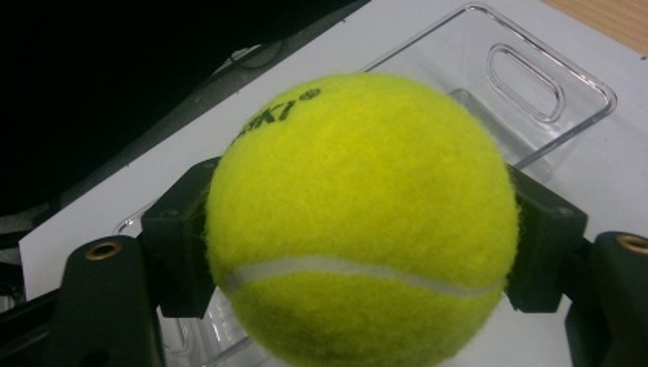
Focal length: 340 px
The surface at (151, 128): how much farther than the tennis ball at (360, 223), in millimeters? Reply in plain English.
Relative to the tennis ball at (360, 223), the surface at (151, 128) is further back by 1225 millimetres.
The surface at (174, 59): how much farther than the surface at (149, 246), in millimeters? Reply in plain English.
Relative to the surface at (149, 246), the surface at (174, 59) is further back by 1049 millimetres.
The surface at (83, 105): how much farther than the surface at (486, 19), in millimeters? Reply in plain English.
Relative to the surface at (486, 19), the surface at (83, 105) is further back by 857 millimetres.
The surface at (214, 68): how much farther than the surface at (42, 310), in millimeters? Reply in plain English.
Relative to the surface at (42, 310), the surface at (214, 68) is further back by 1181 millimetres.
